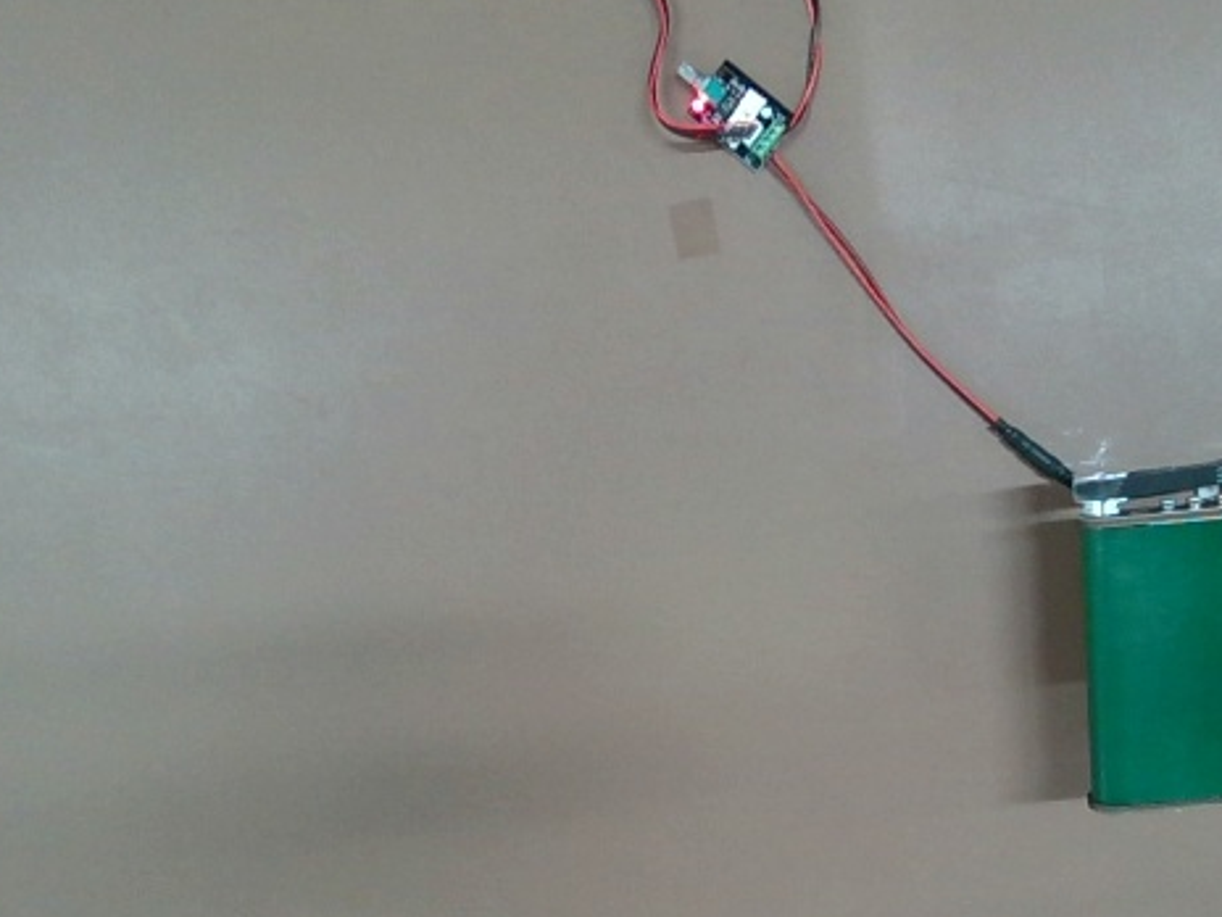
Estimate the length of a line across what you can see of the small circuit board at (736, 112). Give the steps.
Physical size: about 6.5 cm
Edge pixels: (681, 66), (774, 143)
Apparent size = sqrt((774 - 681)^2 + (143 - 66)^2) = 121 px
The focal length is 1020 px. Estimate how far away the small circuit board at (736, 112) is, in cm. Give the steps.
Depth = focal length * physical size / apparent size = 1020 * 6.5 / 121 = 54.8 cm
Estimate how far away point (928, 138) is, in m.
0.55
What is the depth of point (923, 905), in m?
0.62
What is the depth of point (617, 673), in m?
0.60
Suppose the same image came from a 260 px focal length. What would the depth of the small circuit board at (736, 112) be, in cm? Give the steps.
Depth = focal length * physical size / apparent size = 260 * 6.5 / 121 = 14.0 cm
